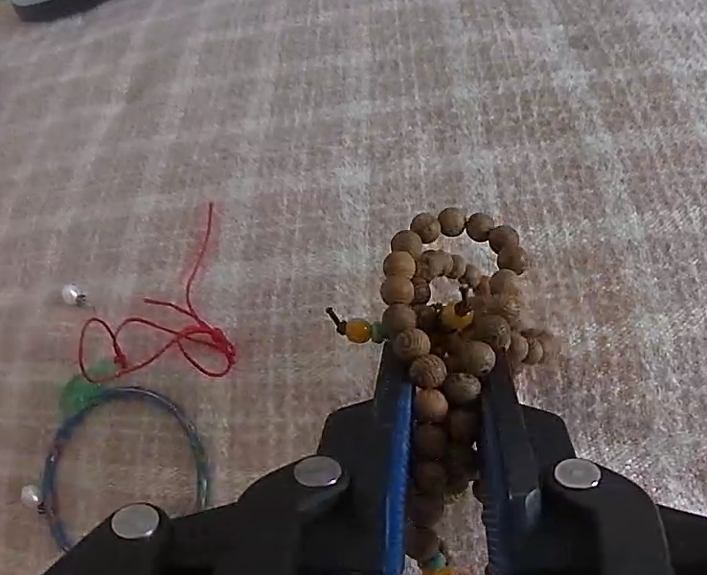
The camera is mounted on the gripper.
<question>Guess how far pixel (26, 248) is from the lens.
a. 37 inches b. 10 inches c. 69 inches d. 19 inches</question>
<answer>b.</answer>
<question>What distance is pixel (98, 210) from the camera at?
a. 6 inches b. 10 inches c. 2 inches d. 3 inches</question>
<answer>b.</answer>
<question>How far is pixel (98, 210) located from pixel (299, 468)?
a. 9 inches b. 4 inches</question>
<answer>a.</answer>
<question>Which one is more in the foreground, pixel (467, 539) or pixel (19, 531)?
a. pixel (467, 539) b. pixel (19, 531)</question>
<answer>a.</answer>
<question>Where along the depth axis is pixel (540, 117), counting from the camera?
a. 34 inches b. 18 inches c. 5 inches d. 9 inches</question>
<answer>d.</answer>
<question>Is the camera more than 2 inches away from pixel (299, 468)?
a. No b. Yes</question>
<answer>b.</answer>
<question>How far away from the viewer does pixel (259, 287) sit?
a. 9 inches b. 16 inches c. 28 inches</question>
<answer>a.</answer>
